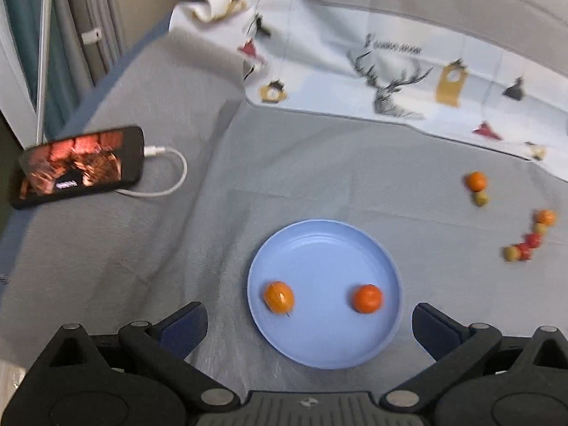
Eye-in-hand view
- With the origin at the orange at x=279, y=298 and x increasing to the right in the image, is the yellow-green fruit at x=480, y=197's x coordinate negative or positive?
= positive
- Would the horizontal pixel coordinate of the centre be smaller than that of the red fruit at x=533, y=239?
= yes
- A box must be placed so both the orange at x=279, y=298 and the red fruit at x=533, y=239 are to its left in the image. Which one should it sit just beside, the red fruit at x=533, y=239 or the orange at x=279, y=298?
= the red fruit
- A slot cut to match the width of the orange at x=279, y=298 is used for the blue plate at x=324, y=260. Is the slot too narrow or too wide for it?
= too narrow
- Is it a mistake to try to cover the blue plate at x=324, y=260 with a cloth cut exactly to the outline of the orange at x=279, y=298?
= yes
